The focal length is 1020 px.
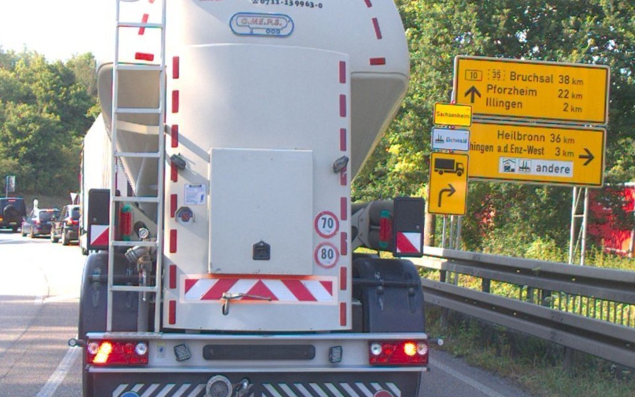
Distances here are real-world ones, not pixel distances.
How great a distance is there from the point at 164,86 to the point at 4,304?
11.5 metres

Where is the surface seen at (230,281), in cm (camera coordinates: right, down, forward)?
(-60, 55, 703)

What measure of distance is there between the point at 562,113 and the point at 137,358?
1269 centimetres

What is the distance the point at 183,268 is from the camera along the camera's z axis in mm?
7139

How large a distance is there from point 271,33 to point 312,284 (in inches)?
69.3

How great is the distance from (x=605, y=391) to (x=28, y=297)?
13037 millimetres

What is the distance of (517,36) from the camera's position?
24.4m

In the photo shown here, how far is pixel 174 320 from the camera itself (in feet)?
23.1

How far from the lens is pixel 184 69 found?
24.4 ft

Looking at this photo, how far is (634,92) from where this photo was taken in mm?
24125

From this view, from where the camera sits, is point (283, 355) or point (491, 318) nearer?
point (283, 355)

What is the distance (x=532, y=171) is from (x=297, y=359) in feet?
38.2

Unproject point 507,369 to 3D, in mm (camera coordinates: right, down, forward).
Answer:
(1948, 1681, 10547)

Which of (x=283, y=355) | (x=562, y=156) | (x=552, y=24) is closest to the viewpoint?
(x=283, y=355)

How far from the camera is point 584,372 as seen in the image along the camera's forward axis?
9.65 m

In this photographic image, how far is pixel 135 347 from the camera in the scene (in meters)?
7.00

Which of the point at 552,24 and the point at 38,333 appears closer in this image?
the point at 38,333

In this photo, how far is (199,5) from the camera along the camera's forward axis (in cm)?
740

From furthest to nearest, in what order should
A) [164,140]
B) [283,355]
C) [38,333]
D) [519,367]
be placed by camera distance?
[38,333] > [519,367] > [164,140] > [283,355]

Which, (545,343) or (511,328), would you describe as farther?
(511,328)

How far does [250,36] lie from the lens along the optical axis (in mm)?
7356

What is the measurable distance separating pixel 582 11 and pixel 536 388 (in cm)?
1826

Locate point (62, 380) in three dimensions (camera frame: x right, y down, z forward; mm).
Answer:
(-2395, 1623, 9403)
